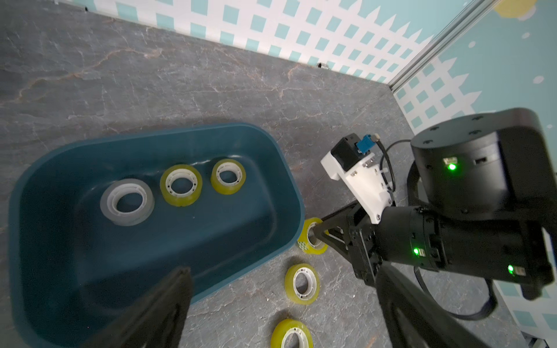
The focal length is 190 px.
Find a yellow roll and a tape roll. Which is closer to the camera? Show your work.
Yellow roll: at (180, 170), depth ~ 25.3 cm
Tape roll: at (126, 186), depth ~ 22.2 cm
Compare the depths: 22.2 < 25.3
Closer: tape roll
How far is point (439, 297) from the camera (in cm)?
36.8
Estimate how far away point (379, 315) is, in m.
0.303
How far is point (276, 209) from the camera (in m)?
0.296
